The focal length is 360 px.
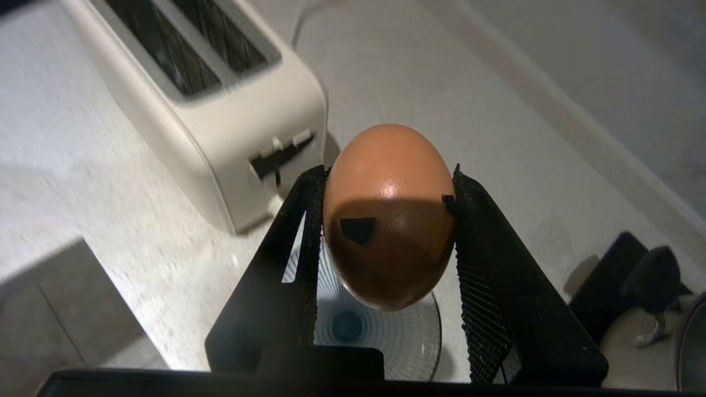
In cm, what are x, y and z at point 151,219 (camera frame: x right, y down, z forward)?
(-20.9, 2.3, 36.4)

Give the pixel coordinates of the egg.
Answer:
(389, 215)

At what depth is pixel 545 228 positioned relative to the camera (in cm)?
46.6

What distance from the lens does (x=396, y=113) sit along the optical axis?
491mm

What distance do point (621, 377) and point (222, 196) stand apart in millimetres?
385

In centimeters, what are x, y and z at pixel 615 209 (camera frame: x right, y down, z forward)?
(37.5, 1.6, 50.5)

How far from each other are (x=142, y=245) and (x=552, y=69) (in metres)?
0.57

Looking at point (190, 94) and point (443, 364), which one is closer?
point (190, 94)

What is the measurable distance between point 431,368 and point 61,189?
0.41 meters

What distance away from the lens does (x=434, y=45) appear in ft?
1.85

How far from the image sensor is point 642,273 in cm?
31.0

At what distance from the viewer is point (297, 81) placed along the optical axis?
27.1cm

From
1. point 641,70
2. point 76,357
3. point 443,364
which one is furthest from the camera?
point 641,70

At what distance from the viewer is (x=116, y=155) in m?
0.38

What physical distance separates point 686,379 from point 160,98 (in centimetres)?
45.4

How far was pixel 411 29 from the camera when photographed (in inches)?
22.37

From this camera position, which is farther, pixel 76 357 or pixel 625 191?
pixel 625 191

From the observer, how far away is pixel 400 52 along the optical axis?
542 mm
